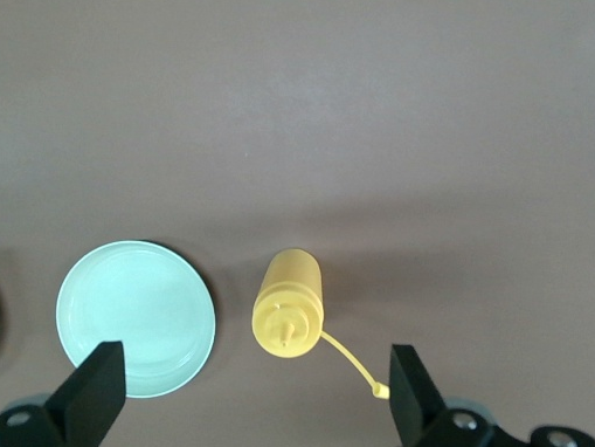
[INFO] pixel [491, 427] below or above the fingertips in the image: below
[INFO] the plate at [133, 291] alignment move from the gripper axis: left by 18.2 centimeters, down by 11.1 centimeters
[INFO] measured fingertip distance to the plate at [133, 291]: 44.4 centimeters
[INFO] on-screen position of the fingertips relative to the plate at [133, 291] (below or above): below
